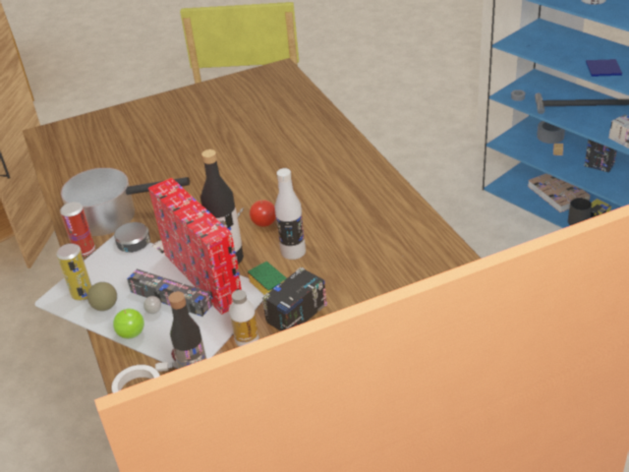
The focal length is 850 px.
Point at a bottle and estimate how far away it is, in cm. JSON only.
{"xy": [185, 333], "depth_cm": 163.7}
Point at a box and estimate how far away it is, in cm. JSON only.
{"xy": [295, 300], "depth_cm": 180.6}
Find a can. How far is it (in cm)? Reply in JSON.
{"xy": [132, 237], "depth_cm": 208.3}
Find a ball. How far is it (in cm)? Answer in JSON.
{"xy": [152, 305], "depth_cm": 188.9}
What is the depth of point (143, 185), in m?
2.139
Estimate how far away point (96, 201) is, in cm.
227.4
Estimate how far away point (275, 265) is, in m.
2.020
